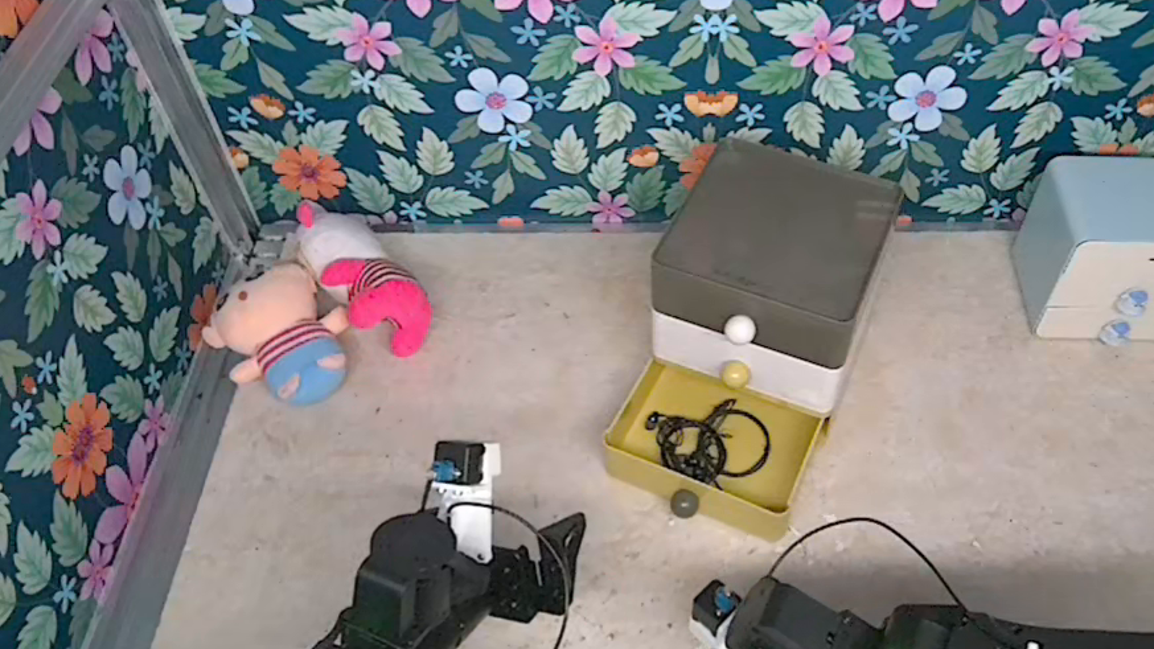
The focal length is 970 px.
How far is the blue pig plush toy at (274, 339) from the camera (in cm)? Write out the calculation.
Edge pixels: (229, 378), (320, 300)
True size ≈ 12.5 cm
Apparent size = √((320 − 229)² + (378 − 300)²) = 120 px
Depth = focal length × true size ÷ apparent size = 970 × 12.5 ÷ 120 = 101.0 cm
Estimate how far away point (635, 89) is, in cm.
111.0
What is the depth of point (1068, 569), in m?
0.948
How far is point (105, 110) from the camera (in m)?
0.991
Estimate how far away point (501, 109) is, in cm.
113.0
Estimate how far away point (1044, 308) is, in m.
1.079
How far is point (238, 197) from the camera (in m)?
1.214
